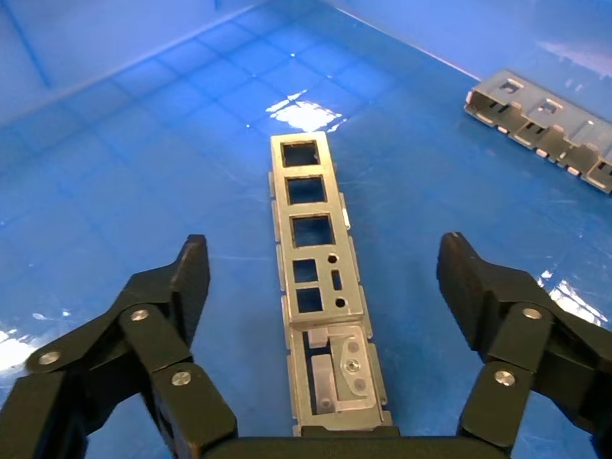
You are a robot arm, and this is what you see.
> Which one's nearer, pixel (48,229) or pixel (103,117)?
Pixel (48,229).
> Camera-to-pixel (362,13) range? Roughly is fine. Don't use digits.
Twenty-nine centimetres.
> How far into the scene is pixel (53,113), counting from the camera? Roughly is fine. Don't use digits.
Twenty-four centimetres.
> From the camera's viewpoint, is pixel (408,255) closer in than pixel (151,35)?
Yes.
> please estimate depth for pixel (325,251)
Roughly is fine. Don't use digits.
Seventeen centimetres.
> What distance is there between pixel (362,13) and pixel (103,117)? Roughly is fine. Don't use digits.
Eighteen centimetres.
